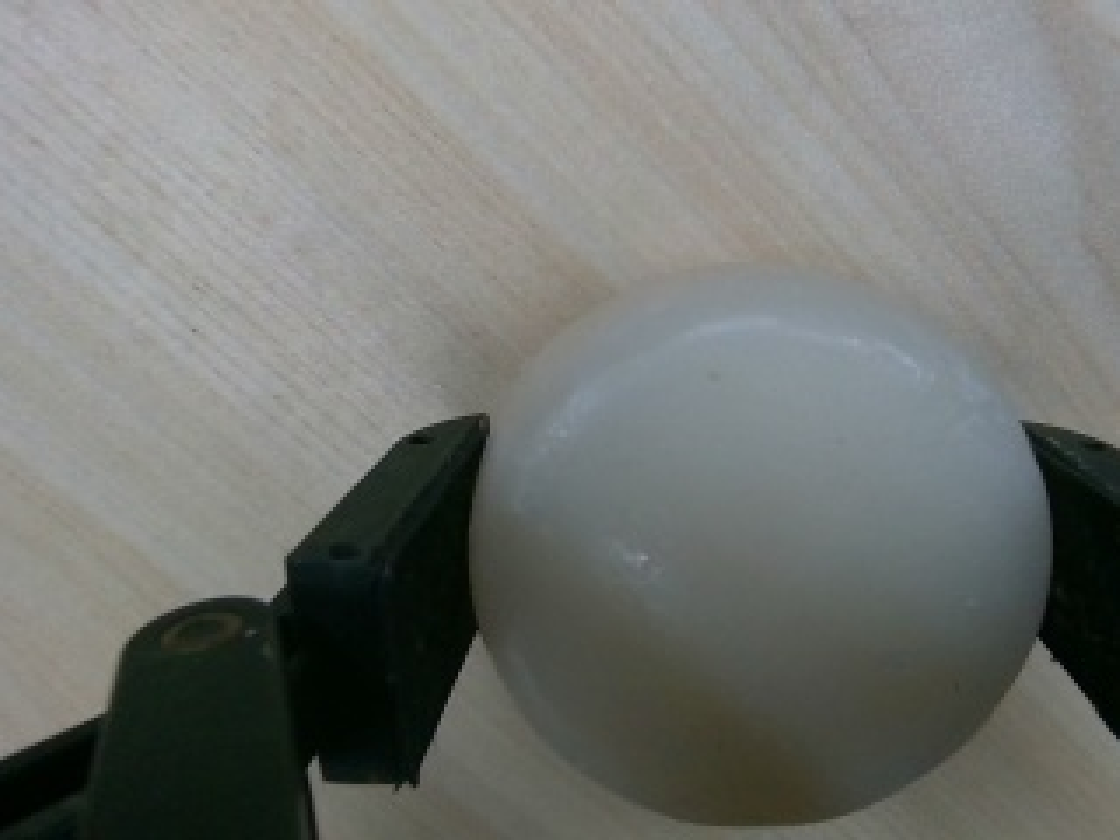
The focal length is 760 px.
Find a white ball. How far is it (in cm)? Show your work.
Location: (764, 512)
Endpoints: (474, 546), (1048, 546)
Span in the image = 1048 - 474 = 574 px
Actual span ≈ 6.3 cm
Distance = focal length × actual span / span in the image = 760 × 6.3 / 574 = 8.3 cm
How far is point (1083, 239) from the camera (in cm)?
11.1
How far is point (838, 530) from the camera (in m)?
0.078
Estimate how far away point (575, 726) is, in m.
0.085
